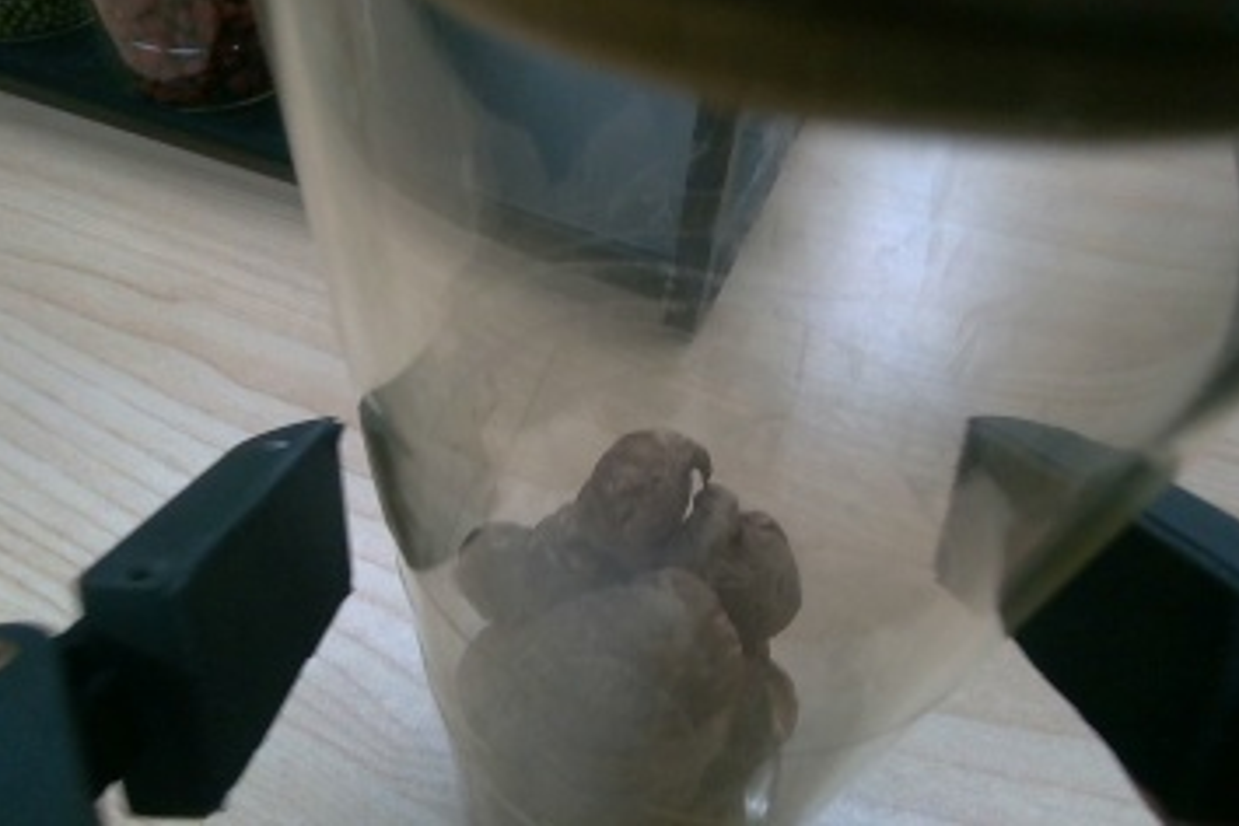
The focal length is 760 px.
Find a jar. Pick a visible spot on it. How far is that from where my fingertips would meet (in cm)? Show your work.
Where the fingertips would meet: at (653, 449), depth ≈ 11.2 cm
Jar: at (180, 29), depth ≈ 25.1 cm
Ahead = object depth − fingertip depth = 25.1 − 11.2 = 13.9 cm
Right of the fingertips ≈ -14.6 cm
Down from the fingertips ≈ -13.2 cm
Straight-line distance = √(ahead² + right² + down²) = √(13.9² + (-14.6)² + (-13.2)²) = 24.1 cm
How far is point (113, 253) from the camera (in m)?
0.232
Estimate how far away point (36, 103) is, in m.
0.288
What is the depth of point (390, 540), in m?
0.169
